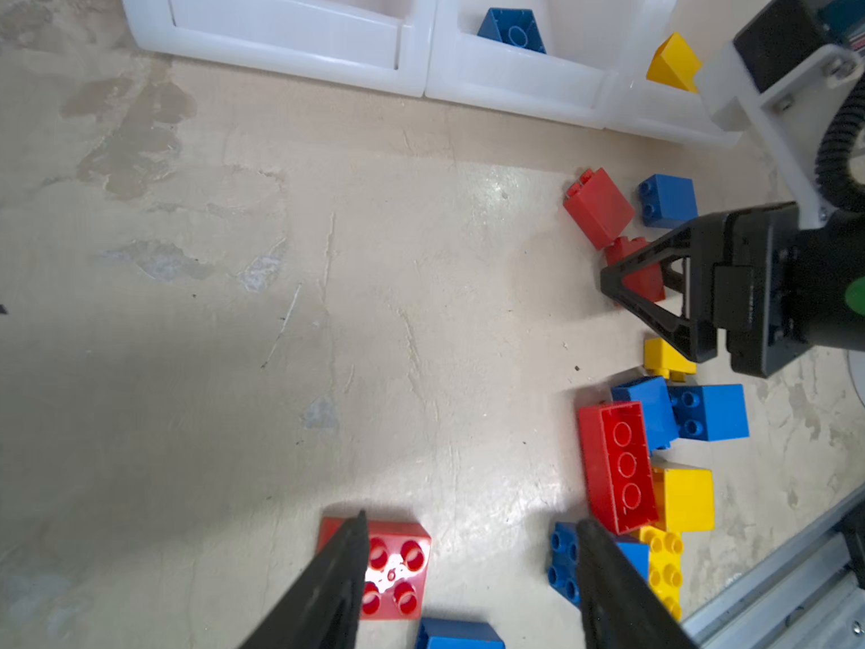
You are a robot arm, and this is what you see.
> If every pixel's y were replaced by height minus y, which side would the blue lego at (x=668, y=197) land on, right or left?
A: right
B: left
A: right
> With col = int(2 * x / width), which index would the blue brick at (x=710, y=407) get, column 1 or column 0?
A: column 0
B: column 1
B: column 1
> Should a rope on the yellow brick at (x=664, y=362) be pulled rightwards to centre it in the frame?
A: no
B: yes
A: no
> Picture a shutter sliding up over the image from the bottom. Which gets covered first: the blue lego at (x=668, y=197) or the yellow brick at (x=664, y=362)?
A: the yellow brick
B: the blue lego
A: the yellow brick
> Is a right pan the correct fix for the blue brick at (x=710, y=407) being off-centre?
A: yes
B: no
A: yes
